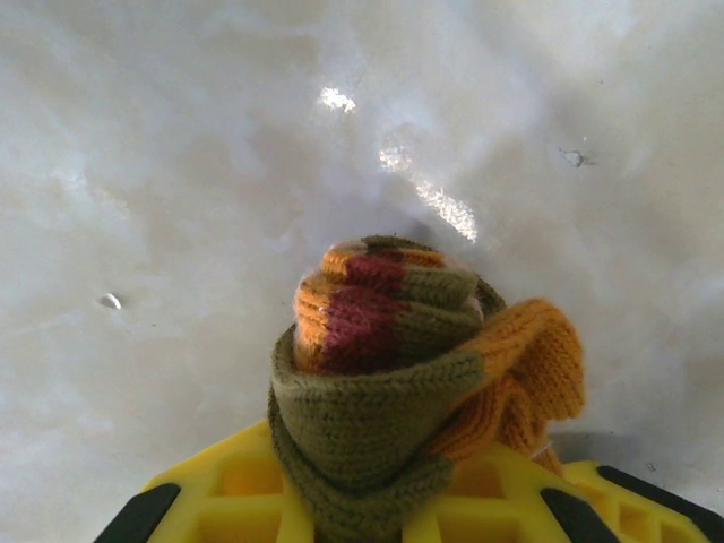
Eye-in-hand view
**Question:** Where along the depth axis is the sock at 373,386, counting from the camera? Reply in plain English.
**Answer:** Depth: 5.2 centimeters.

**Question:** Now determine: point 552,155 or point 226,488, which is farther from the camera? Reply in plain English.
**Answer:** It would be point 552,155.

